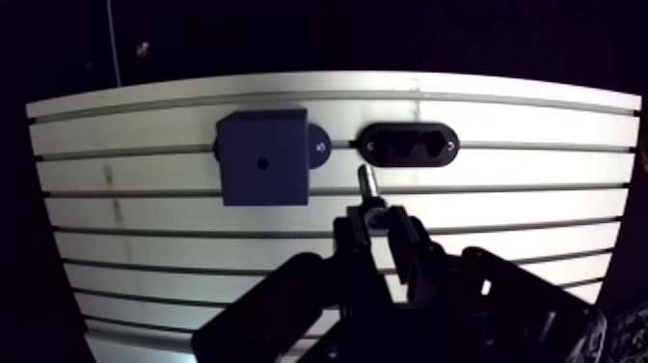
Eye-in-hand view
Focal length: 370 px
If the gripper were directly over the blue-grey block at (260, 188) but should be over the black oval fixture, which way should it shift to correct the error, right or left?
Right
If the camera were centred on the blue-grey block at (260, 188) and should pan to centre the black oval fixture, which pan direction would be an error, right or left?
Left
